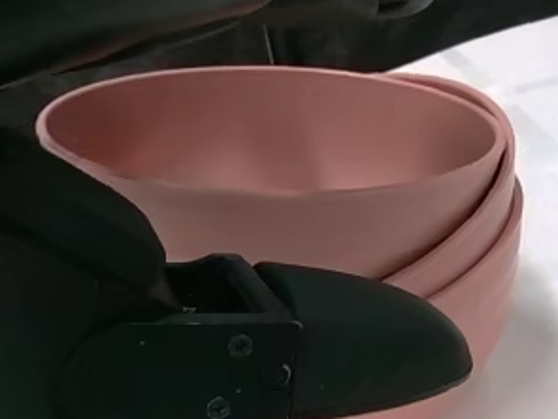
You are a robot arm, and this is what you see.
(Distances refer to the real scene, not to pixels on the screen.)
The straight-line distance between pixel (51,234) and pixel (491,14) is 0.702 metres.
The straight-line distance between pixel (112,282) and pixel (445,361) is 0.058 metres.
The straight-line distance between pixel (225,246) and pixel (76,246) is 0.057 metres.
